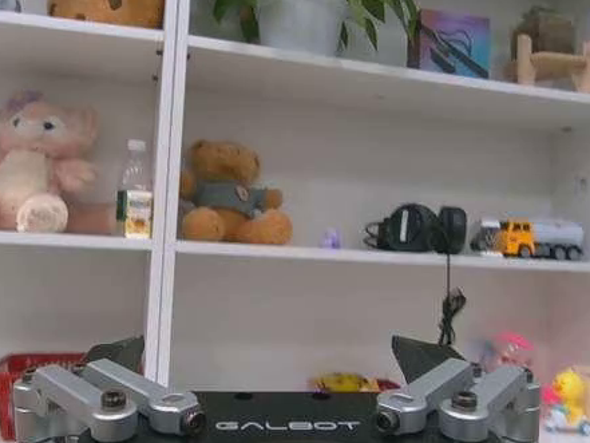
**Compare the surface at 582,252 with the surface at 79,256: which one is closer to the camera? Return JSON.**
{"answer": "surface at 79,256"}

**How far apart are the surface at 582,252 and the surface at 79,256 in real space, point to point in millimetres? Return JSON.**
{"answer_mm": 1123}

**Depth to the surface at 493,289, please. (Unit: millimetres) Return JSON.**
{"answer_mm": 1334}

**Compute the depth of the surface at 321,329 in camera coordinates. (Unit: millimetres) Return JSON.**
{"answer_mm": 1181}

**Check: the surface at 478,110 nearer than 2000 mm to camera? Return JSON.**
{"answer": true}

**Find the distance between the surface at 337,62 and the camera. (Unit: millimetres) Return JSON.**
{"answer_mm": 966}

